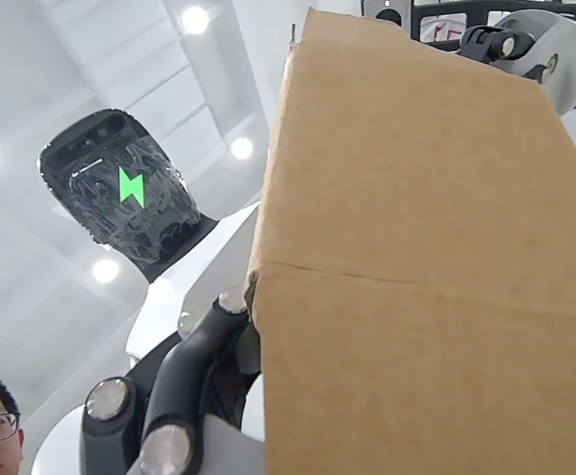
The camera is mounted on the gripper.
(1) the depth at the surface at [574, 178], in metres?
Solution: 0.086 m.
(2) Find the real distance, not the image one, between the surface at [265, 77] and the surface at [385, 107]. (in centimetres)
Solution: 448.1 cm.
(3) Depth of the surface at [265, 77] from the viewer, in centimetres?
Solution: 417.1 cm.
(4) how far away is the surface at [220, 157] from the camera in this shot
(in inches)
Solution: 177.8 in.
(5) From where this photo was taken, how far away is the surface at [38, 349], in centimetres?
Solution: 404.5 cm.
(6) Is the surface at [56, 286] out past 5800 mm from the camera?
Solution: Nope.
